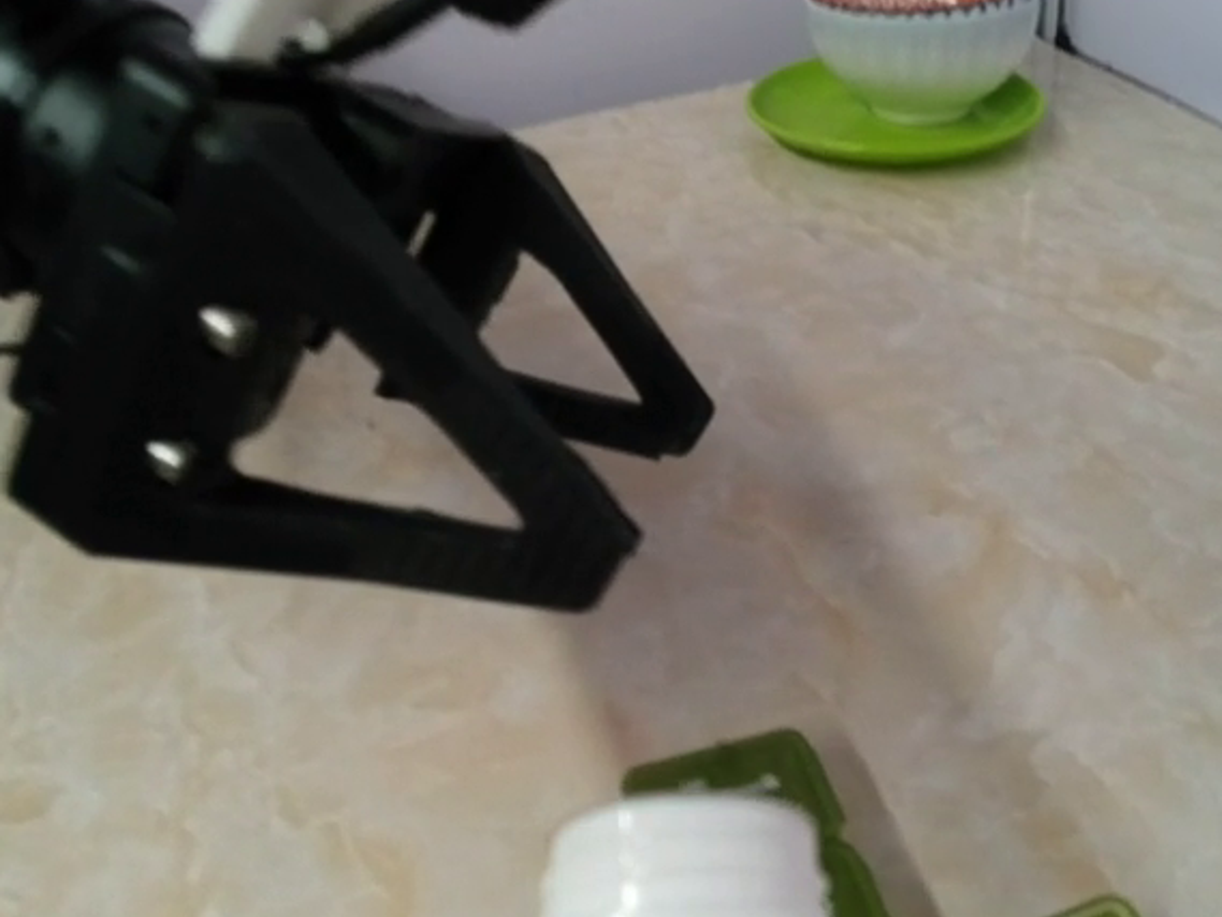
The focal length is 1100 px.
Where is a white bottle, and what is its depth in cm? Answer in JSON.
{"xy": [679, 896], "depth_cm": 8.6}
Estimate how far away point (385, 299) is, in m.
0.137
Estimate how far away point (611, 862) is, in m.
0.090
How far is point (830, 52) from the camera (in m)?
0.517
